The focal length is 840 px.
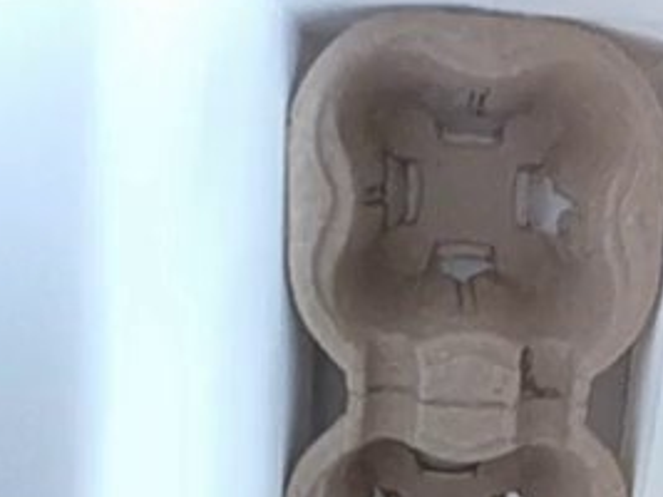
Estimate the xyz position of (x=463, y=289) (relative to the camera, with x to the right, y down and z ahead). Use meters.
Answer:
(0.041, 0.013, 0.258)

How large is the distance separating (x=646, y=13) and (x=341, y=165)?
0.091 m

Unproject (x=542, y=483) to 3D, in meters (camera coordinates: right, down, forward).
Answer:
(0.069, 0.076, 0.259)

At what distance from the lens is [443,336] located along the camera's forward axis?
0.761 ft

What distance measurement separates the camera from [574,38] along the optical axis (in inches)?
8.24

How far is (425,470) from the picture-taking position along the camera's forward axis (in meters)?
0.276

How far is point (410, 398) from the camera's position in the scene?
23.5 cm

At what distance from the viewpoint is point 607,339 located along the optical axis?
22.8cm

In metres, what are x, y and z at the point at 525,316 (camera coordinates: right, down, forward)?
(0.058, 0.020, 0.246)

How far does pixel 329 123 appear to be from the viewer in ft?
0.717

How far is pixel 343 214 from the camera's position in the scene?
224mm

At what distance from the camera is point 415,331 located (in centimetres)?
23.6

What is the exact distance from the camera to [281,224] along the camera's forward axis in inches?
8.84
